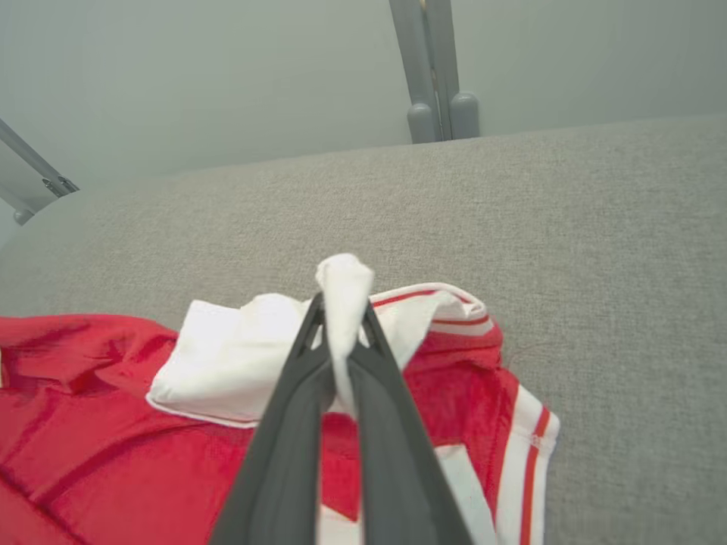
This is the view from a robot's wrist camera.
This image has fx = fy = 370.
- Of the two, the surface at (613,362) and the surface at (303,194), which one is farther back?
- the surface at (303,194)
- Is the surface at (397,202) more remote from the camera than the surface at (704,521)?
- Yes.
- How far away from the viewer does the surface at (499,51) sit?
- The camera is 51.8 cm from the surface at (499,51).
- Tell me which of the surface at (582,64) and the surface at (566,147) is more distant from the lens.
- The surface at (582,64) is further.
